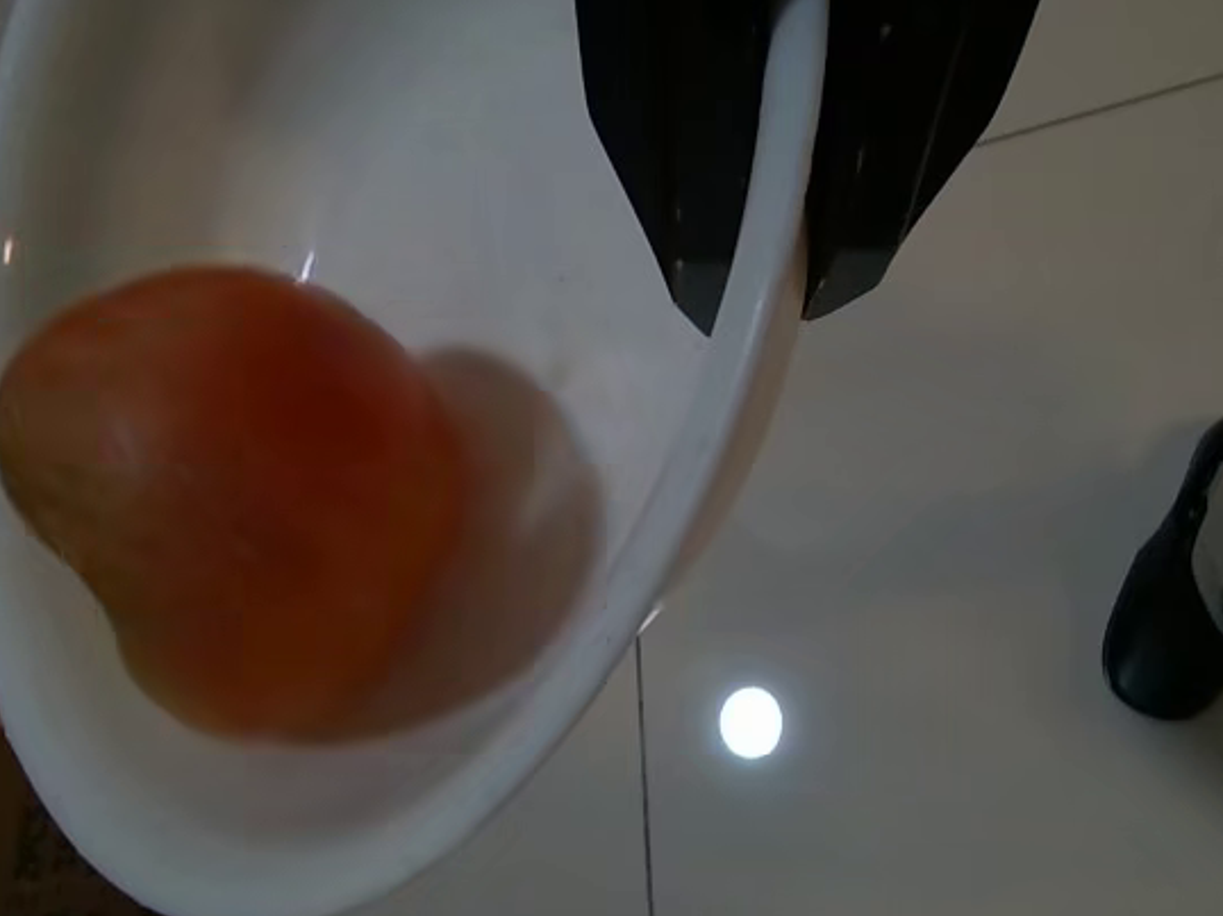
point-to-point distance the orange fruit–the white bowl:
6.4 centimetres
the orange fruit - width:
5.0 centimetres
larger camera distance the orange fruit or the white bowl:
the orange fruit
